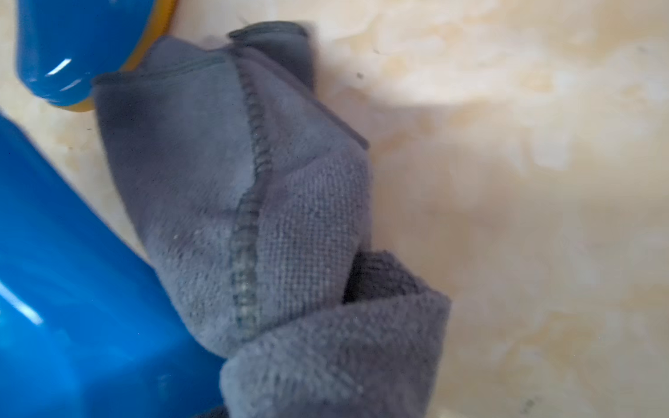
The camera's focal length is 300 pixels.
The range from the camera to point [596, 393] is 10.8 centimeters.
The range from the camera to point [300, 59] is 16.0 centimeters.
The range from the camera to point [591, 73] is 11.8 centimeters.
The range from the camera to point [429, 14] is 14.3 centimeters.
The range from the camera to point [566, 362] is 11.2 centimeters.
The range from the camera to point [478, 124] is 13.1 centimeters.
